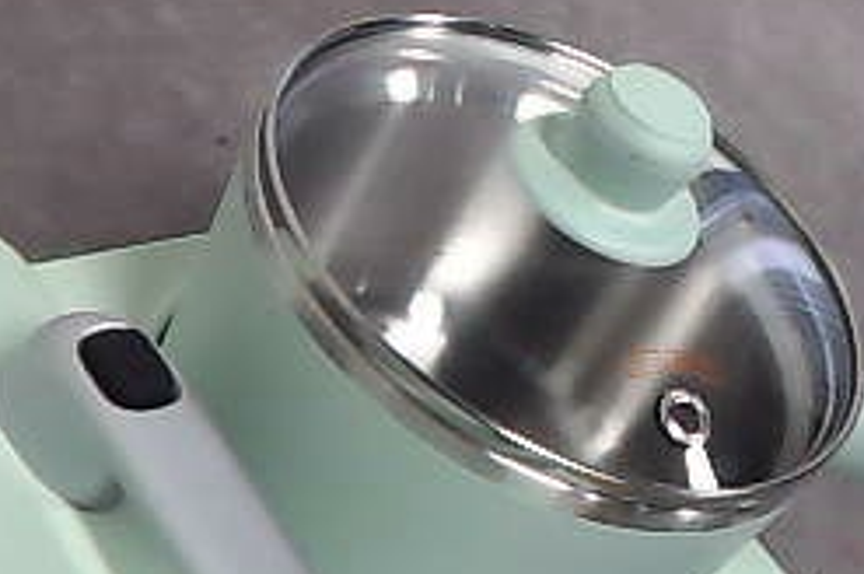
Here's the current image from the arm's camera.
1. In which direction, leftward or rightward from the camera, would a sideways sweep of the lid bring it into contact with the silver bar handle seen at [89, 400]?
leftward
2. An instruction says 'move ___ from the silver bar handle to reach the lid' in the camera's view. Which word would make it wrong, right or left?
left
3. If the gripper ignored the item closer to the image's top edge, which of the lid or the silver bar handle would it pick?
the silver bar handle
